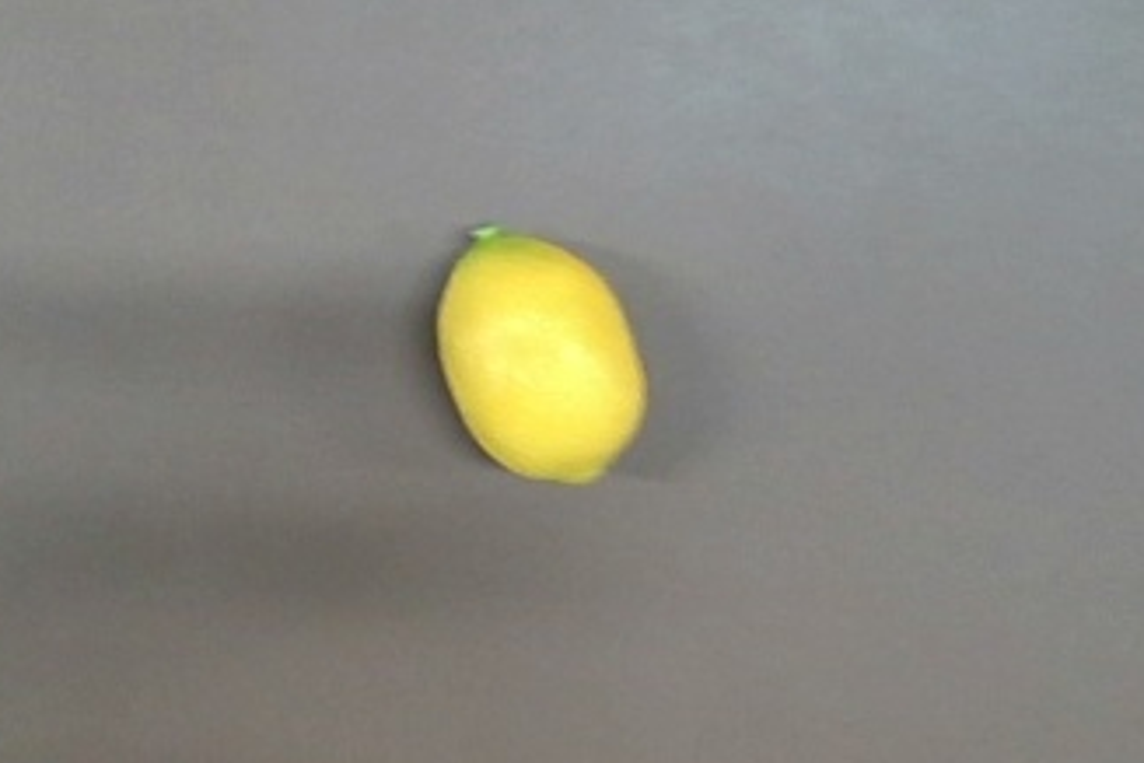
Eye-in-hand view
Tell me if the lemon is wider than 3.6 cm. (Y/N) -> Y.
